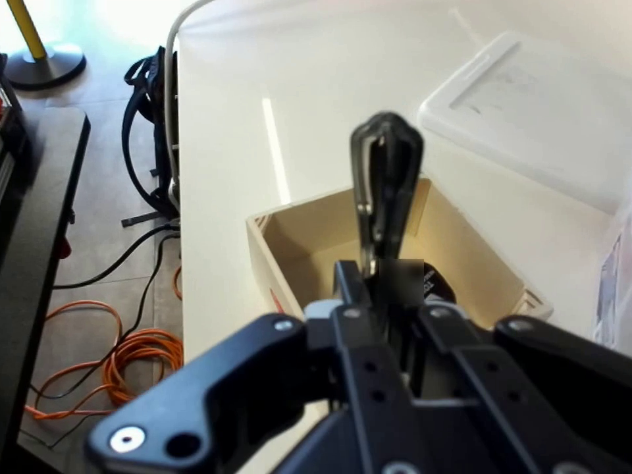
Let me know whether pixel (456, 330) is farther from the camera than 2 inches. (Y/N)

Y

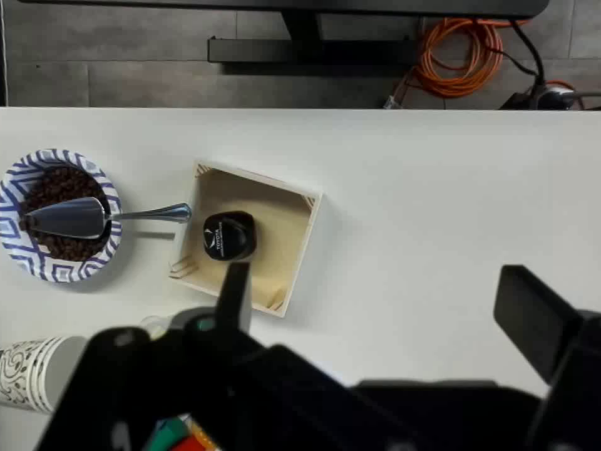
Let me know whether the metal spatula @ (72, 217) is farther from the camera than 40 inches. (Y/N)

N

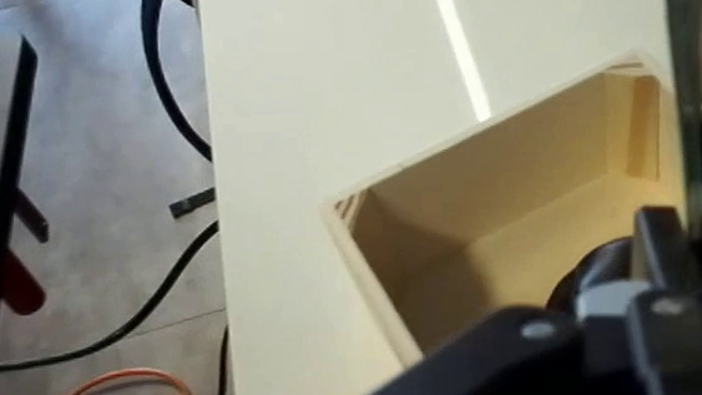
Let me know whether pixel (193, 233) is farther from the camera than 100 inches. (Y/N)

N

